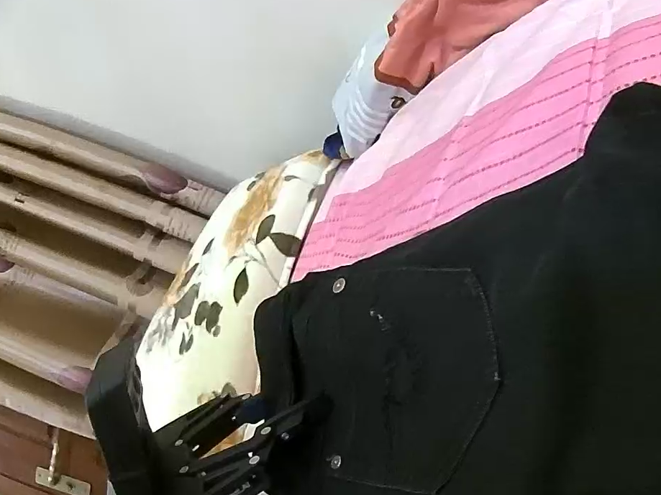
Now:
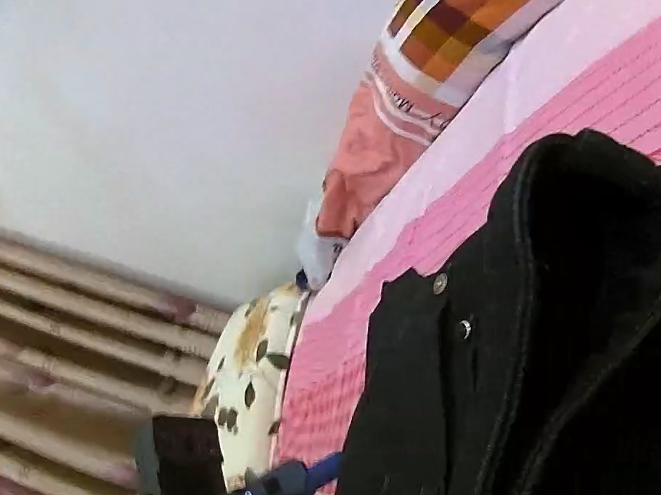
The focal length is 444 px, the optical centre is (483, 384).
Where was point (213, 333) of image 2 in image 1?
[204, 213]
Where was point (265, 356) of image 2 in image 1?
[269, 237]
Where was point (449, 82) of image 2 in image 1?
out of view
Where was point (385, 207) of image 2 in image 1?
[496, 45]
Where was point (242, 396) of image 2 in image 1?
[231, 286]
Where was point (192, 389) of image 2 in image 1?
[169, 276]
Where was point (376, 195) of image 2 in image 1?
[479, 32]
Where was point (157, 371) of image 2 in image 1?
[132, 253]
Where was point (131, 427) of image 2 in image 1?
[93, 321]
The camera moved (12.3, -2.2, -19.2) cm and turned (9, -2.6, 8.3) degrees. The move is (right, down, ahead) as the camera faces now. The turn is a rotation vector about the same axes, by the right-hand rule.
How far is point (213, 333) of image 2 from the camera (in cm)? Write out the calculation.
In image 1: (204, 213)
Lens distortion: too large to triangulate
Depth ≈ 111.9 cm
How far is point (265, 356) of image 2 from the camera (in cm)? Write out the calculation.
In image 1: (269, 237)
Lens distortion: too large to triangulate
Depth ≈ 79.6 cm
